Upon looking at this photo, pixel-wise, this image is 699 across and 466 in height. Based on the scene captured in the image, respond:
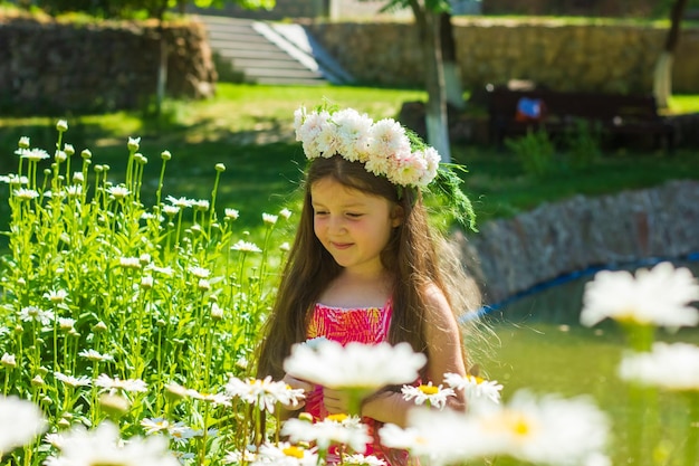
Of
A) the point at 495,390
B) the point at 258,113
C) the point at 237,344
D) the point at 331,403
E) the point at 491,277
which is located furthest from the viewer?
the point at 258,113

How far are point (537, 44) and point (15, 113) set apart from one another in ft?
32.1

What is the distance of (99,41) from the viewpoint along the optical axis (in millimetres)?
16391

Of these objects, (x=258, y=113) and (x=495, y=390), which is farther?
(x=258, y=113)

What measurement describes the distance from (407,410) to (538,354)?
521cm

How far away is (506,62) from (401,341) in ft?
63.1

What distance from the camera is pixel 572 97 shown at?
1523 centimetres

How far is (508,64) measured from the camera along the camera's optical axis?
71.7ft

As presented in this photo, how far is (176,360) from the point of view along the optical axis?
385 cm

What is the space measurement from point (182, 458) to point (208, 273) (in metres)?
0.74

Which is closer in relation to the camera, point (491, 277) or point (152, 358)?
point (152, 358)

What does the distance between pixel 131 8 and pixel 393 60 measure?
7.14 metres

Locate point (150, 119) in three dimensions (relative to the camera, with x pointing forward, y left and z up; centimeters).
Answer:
(1578, 255, 146)

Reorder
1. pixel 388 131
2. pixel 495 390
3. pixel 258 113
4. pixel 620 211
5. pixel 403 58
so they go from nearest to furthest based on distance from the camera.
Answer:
pixel 495 390 → pixel 388 131 → pixel 620 211 → pixel 258 113 → pixel 403 58

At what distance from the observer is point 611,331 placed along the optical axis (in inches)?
347

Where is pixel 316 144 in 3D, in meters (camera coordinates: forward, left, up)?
(3.21, 0.09, 0.23)

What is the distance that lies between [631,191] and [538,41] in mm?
10541

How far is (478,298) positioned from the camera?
8.50 meters

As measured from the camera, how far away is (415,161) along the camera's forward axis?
3172 mm

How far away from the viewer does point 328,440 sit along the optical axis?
146 cm

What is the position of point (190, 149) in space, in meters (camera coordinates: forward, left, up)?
(13.45, 1.74, 0.91)

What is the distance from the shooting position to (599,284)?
979mm

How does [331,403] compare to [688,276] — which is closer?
[688,276]
